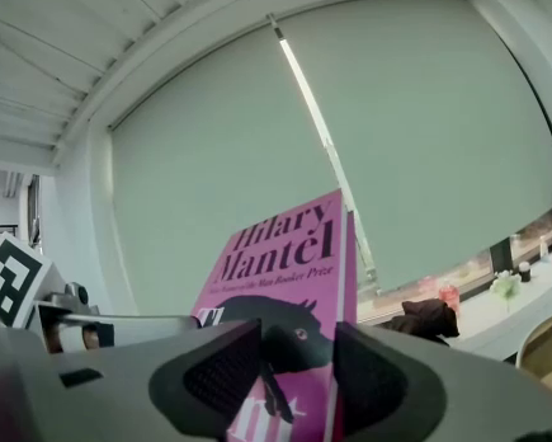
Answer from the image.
Q: What depth would a depth sensor at the camera report for point (x=292, y=277), in centimeters? Round it.
A: 13
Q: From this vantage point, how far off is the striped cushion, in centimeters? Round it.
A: No striped cushion in view
Q: Find a book. Give the pixel, then the depth in centimeters.
A: (x=287, y=262), 13 cm
Q: Range to point (x=390, y=226), in centimeters? Round it.
A: 79
